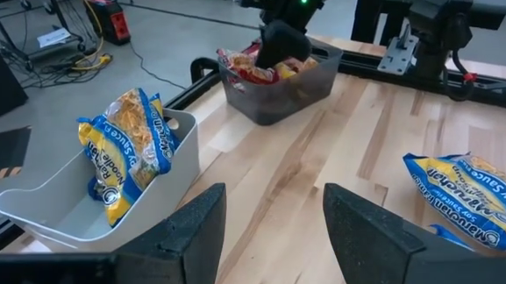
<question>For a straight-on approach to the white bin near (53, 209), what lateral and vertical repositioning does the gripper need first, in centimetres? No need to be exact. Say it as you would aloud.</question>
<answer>Twenty-three centimetres to the left, twelve centimetres down</answer>
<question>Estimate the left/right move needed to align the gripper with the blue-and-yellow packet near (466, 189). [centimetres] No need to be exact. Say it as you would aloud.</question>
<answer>Twenty-three centimetres to the right</answer>
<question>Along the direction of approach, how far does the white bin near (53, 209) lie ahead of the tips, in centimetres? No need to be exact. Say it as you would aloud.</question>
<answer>Eighteen centimetres</answer>
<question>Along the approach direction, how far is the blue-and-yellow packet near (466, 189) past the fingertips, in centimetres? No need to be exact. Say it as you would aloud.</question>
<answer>Eighteen centimetres</answer>
